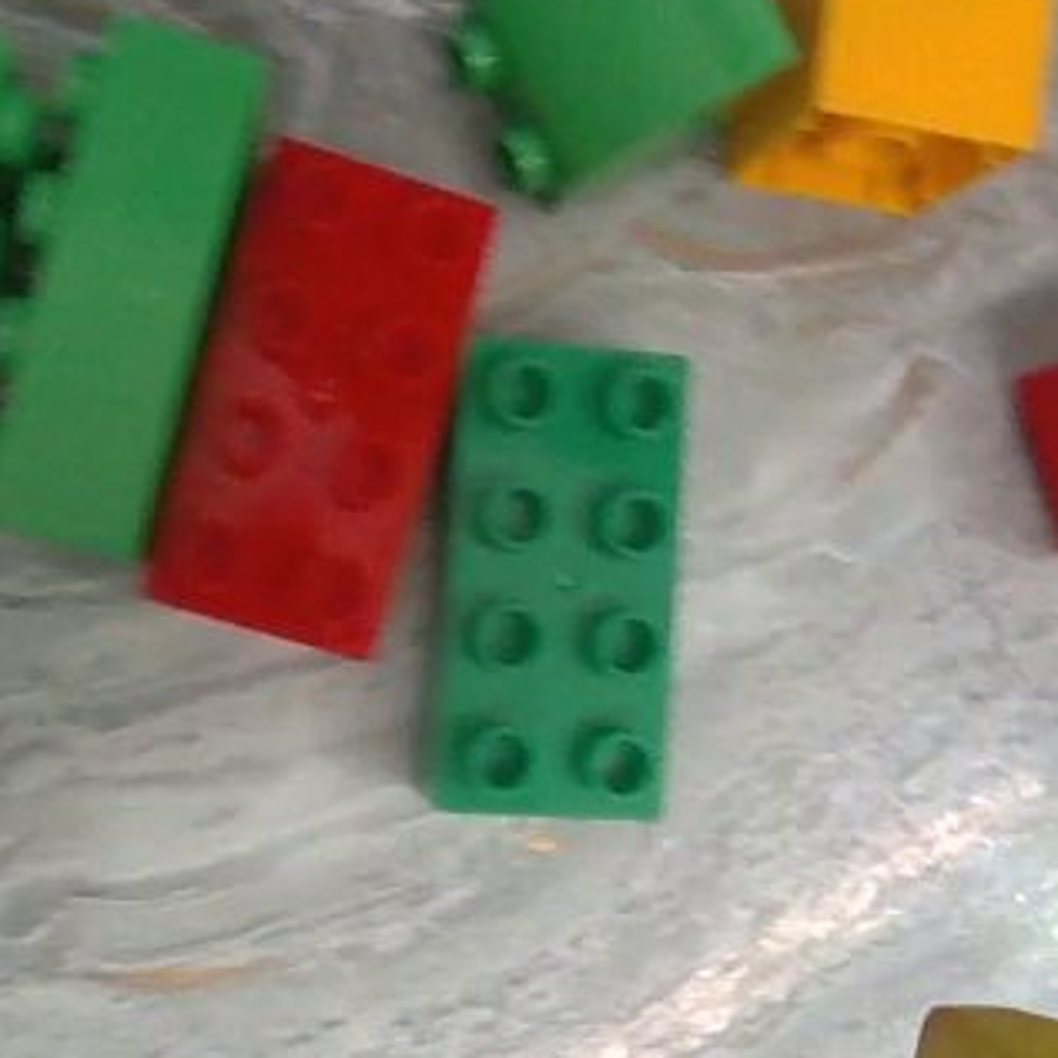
Which direction, as seen by the camera, would carry the long green lego at (x=135, y=225) away from the red lego at (x=326, y=383) rather than toward it: left or right?
[A] left
[B] right
Answer:
A
If the gripper were directly over the long green lego at (x=135, y=225) but should be over the green brick at (x=550, y=701), which way should it shift to correct the error, right or left?
[A] left
[B] right
Answer:
B
To widen the gap between the green brick at (x=550, y=701) and the red lego at (x=326, y=383) by moving only the red lego at (x=326, y=383), should it be shoved left or right in the image?
[A] left
[B] right
Answer:
A
